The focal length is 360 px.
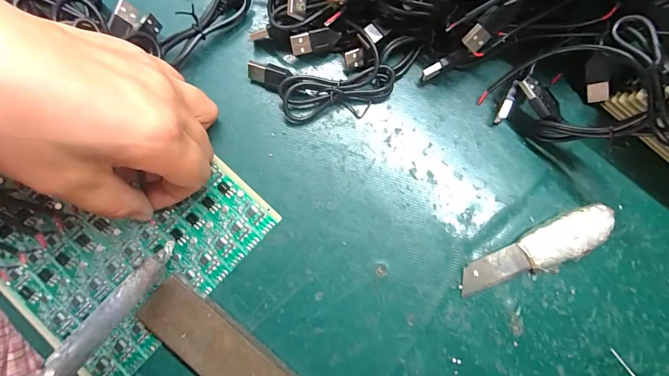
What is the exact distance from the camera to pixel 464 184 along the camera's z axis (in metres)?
0.237

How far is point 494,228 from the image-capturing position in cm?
23.3

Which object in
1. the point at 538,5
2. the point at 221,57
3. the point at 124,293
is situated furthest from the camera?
the point at 221,57

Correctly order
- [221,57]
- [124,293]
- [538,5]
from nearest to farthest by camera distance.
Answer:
[124,293], [538,5], [221,57]

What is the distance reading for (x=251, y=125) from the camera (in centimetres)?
24.1

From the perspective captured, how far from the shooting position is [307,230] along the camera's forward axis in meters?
0.231

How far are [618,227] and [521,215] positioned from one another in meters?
0.064

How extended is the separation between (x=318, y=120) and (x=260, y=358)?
149 millimetres

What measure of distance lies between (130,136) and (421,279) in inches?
6.98

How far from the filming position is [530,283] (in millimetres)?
228

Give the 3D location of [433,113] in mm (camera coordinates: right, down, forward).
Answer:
(68, -51, 246)

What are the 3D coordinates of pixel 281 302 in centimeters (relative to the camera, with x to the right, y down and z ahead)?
(-3.2, 7.0, 22.2)

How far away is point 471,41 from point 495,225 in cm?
11.4

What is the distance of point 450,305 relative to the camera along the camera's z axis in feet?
0.726

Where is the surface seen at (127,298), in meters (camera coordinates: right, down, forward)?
(-0.098, 0.052, 0.170)

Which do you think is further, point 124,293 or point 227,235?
point 227,235

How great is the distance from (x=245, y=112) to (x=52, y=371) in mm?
167

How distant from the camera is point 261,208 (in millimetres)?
230

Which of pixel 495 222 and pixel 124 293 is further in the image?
pixel 495 222

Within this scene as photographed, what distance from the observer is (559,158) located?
0.793 feet

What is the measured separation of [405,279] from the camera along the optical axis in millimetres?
225

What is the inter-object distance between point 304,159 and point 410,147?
2.82 inches
